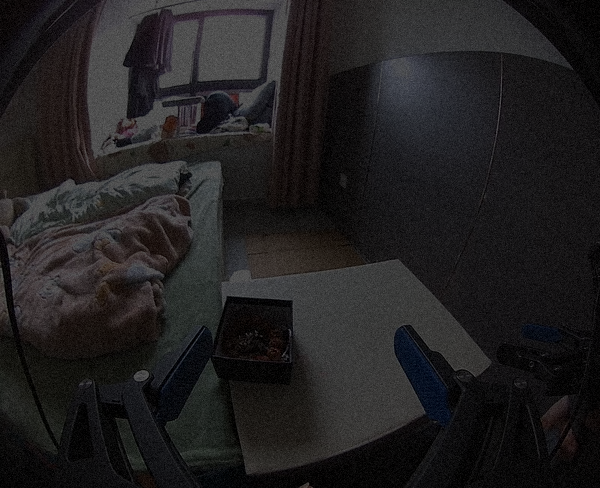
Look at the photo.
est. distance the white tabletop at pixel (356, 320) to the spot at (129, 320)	390 millimetres
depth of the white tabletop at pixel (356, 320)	403 millimetres
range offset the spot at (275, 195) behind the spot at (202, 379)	1459 millimetres
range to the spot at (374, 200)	1212 millimetres
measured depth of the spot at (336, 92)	1379 millimetres
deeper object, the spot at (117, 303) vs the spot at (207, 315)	the spot at (207, 315)
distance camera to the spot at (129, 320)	277 millimetres
